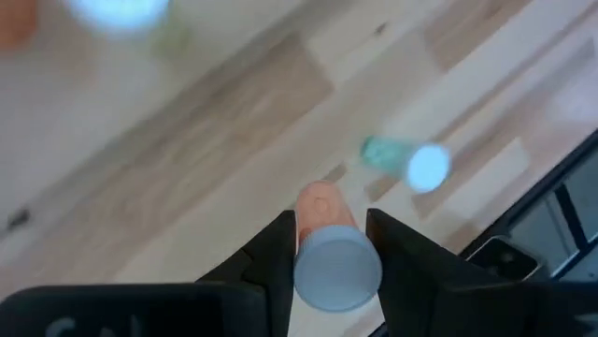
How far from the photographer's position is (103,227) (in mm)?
186

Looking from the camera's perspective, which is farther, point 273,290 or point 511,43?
point 511,43

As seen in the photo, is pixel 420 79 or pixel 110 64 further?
pixel 420 79

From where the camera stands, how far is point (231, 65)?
185 millimetres

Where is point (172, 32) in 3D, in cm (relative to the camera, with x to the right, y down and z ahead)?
(-5.8, -6.2, 13.5)

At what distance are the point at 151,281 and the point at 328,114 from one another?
0.536 ft

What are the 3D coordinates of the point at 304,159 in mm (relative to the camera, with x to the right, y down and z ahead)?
(1, -8, 211)

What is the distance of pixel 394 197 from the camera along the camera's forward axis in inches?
9.36

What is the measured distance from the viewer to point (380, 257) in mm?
87

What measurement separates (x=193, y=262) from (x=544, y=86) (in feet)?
1.029

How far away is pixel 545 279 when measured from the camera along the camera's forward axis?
0.732 feet

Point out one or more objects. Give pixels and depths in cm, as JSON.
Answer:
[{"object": "white cap", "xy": [329, 257], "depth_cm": 8.4}]

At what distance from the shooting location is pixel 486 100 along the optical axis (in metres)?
0.241

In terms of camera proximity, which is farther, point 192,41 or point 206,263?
point 206,263

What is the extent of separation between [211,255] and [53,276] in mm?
94

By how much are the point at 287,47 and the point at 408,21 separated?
0.089 metres

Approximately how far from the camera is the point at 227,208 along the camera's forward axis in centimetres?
20.4

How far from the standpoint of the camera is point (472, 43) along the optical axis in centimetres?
22.6
